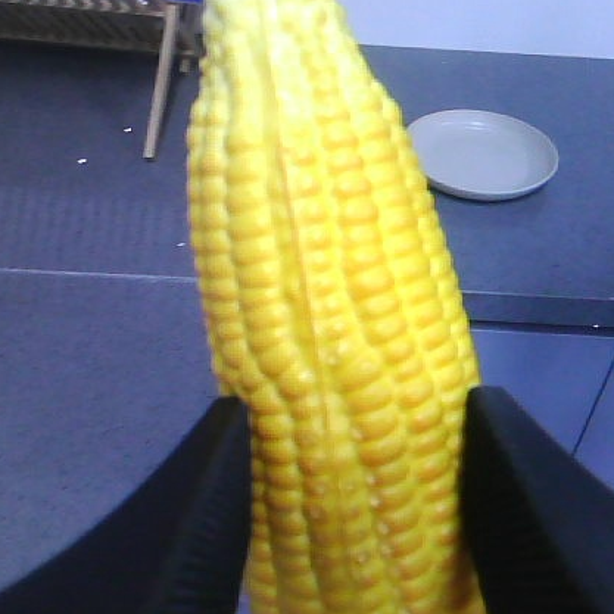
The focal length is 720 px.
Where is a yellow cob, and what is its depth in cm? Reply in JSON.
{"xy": [339, 326], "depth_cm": 10.7}
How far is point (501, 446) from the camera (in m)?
0.096
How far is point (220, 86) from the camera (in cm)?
11.1
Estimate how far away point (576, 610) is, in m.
0.069
